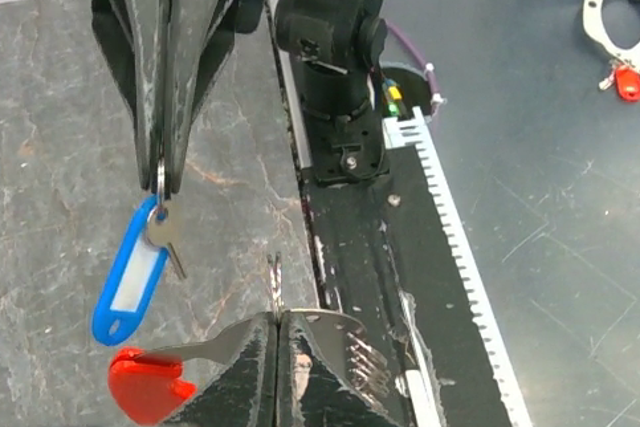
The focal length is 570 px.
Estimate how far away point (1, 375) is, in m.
0.450
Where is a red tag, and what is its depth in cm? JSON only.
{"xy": [150, 390], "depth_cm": 17.5}
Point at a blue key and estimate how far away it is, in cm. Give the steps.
Position in the image: (138, 264)
Edge pixels: (113, 263), (158, 282)
Size in the image = √((158 − 113)² + (282 − 263)²) = 49 px
Real size ≈ 1.5 cm
Depth = focal length × real size ÷ size in the image = 570 × 1.5 ÷ 49 = 17.4 cm
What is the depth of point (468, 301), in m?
0.458
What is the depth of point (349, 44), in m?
0.454
